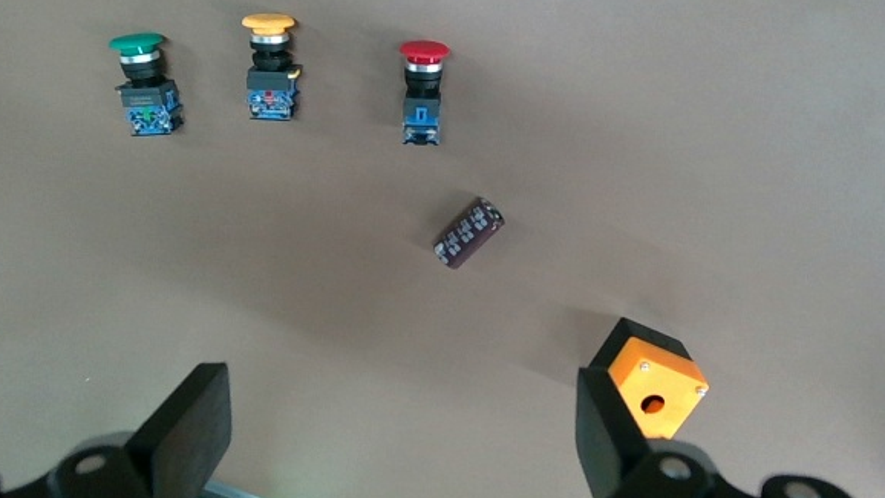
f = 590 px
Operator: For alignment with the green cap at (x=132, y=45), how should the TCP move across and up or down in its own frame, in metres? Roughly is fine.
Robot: left by 0.23 m and up by 0.12 m
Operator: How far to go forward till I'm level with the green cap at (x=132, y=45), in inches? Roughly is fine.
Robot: 12 in
